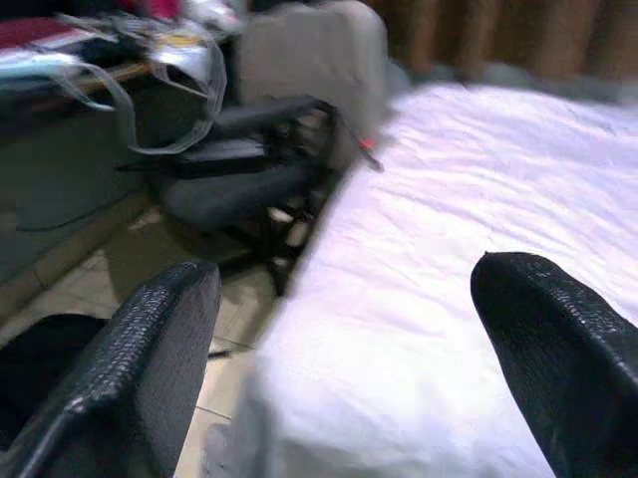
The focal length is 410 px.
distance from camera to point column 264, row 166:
92.7 centimeters
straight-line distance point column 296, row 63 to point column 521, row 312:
91.3 centimeters
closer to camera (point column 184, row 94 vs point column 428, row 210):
Point column 428, row 210
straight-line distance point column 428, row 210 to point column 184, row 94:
62.5 centimeters
